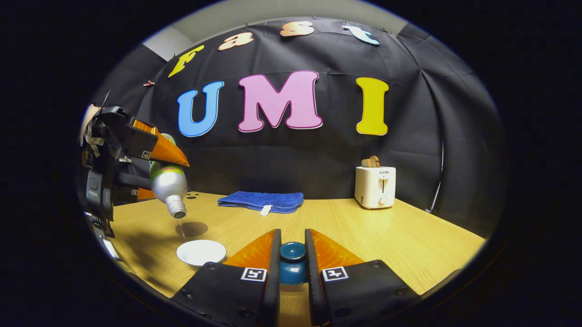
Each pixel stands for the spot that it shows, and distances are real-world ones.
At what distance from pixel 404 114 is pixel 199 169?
1102 millimetres

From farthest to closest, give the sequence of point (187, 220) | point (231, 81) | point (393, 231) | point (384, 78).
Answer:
point (231, 81) > point (384, 78) > point (187, 220) > point (393, 231)

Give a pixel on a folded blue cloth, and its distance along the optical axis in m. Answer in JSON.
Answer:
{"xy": [261, 201], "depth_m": 0.589}

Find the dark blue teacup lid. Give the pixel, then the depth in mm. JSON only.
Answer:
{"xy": [292, 262], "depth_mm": 93}

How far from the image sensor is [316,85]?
21.12 inches

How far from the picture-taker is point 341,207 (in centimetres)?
52.7

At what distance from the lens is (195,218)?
0.387 m

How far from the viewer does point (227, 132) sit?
0.633m

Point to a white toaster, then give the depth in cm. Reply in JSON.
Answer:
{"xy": [375, 186], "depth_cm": 43.2}

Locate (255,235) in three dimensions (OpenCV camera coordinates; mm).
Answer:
(-91, 194, 318)

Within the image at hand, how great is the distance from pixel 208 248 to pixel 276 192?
53.3cm

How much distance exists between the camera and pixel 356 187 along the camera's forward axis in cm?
61.2

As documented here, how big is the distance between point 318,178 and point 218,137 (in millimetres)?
535

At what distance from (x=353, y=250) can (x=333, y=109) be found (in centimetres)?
57.7

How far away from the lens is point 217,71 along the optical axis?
0.543 m

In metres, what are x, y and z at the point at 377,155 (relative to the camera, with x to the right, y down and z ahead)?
(0.395, -0.061, 0.587)

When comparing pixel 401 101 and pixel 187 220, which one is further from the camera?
pixel 401 101

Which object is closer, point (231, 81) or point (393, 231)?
point (393, 231)

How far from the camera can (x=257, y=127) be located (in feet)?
2.019

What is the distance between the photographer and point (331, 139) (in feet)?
1.968
